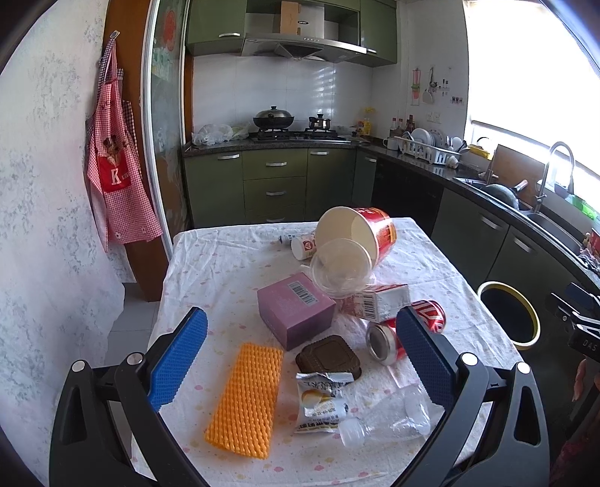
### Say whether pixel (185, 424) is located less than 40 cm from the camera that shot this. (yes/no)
Yes.

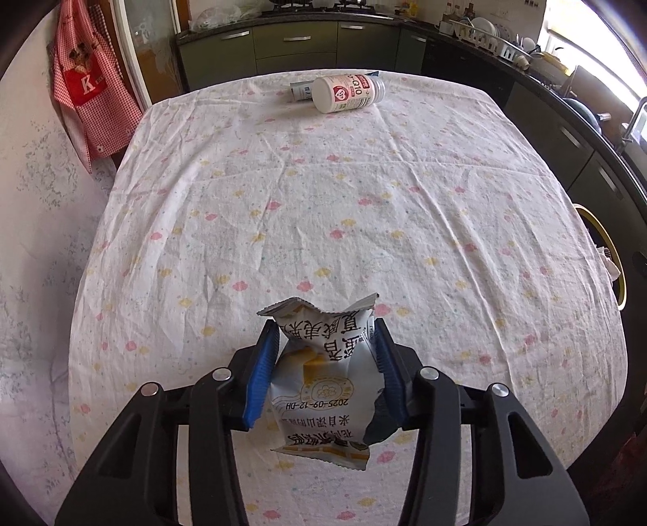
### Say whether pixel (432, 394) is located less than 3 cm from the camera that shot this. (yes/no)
No.

